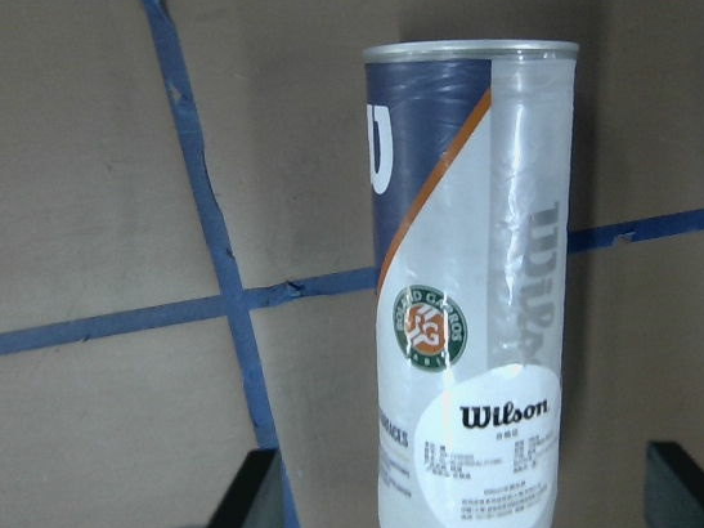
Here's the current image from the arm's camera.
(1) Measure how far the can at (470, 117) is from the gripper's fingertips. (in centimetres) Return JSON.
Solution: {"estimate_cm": 10.2}
